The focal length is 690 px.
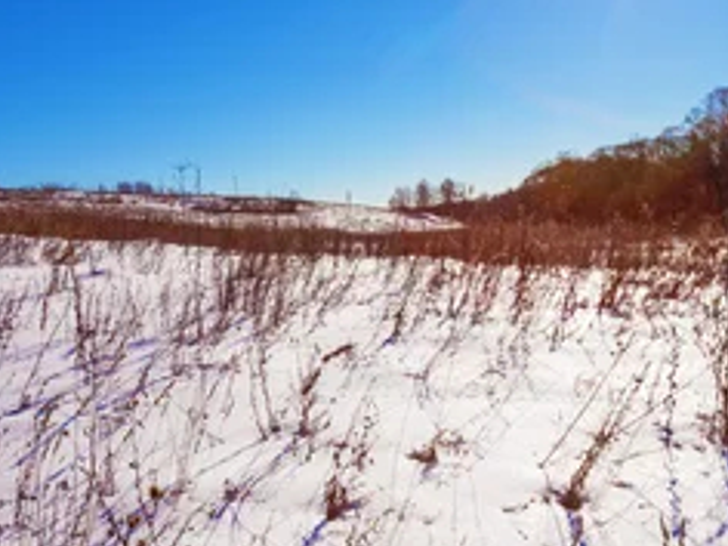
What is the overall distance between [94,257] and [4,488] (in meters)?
8.21

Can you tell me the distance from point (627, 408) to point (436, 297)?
4.03 m

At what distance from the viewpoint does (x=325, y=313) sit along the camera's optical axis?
22.3 ft

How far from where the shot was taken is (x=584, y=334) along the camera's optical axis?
5.58 meters

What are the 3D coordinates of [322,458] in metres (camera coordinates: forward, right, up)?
(3.37, -0.15, -0.89)

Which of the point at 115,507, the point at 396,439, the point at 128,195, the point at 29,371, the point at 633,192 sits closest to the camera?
the point at 115,507

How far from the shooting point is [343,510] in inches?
110

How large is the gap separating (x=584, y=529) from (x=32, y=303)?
636 centimetres

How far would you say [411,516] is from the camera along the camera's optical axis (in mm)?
2693

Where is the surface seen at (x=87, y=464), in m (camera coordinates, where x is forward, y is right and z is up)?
(3.48, -1.17, -0.89)

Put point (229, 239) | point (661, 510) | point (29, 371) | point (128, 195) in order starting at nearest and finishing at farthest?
point (661, 510) → point (29, 371) → point (229, 239) → point (128, 195)

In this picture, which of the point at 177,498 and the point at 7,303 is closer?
the point at 177,498

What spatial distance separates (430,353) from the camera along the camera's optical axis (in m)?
5.22

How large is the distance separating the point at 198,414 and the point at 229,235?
10238 millimetres

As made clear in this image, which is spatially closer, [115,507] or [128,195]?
[115,507]

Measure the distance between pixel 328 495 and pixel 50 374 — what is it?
2.91 meters

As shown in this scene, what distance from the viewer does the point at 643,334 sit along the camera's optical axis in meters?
5.45

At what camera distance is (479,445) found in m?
3.38

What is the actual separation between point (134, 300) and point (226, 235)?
657cm

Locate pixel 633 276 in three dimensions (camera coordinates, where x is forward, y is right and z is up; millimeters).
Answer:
(7612, 3181, -48)

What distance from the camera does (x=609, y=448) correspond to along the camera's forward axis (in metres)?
3.10

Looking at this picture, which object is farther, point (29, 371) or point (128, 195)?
point (128, 195)

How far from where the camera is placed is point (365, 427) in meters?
3.60
